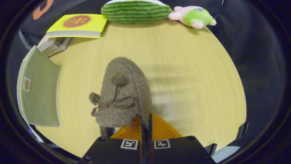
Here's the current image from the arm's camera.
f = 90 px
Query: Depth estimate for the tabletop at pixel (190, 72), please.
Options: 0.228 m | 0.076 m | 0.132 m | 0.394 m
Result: 0.228 m
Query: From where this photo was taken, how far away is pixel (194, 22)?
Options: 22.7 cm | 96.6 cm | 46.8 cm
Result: 22.7 cm
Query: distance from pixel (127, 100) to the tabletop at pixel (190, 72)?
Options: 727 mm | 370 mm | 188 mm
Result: 188 mm
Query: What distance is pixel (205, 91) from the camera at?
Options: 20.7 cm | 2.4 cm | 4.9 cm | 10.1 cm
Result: 20.7 cm
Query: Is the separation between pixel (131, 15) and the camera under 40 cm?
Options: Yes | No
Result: Yes
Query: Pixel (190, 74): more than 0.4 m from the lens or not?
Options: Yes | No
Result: No
